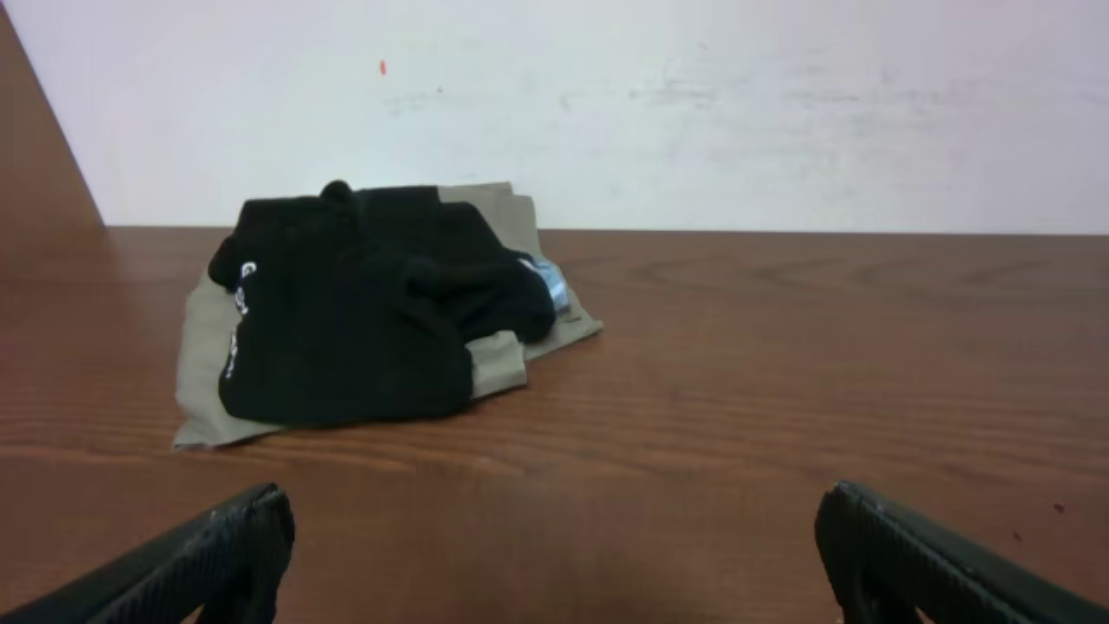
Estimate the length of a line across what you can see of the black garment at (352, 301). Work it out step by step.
True size ≈ 19.8 cm
Edge pixels: (240, 308), (546, 291)
Size in pixels = sqrt((546 - 240)^2 + (308 - 291)^2) = 306 px
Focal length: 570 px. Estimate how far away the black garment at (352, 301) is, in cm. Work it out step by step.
Distance from the camera = focal length * true size / size in pixels = 570 * 19.8 / 306 = 36.9 cm
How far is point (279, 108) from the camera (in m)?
0.56
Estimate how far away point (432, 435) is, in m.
0.34
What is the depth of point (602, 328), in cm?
43.8
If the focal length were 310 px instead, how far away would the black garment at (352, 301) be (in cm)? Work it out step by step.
Distance from the camera = focal length * true size / size in pixels = 310 * 19.8 / 306 = 20.1 cm
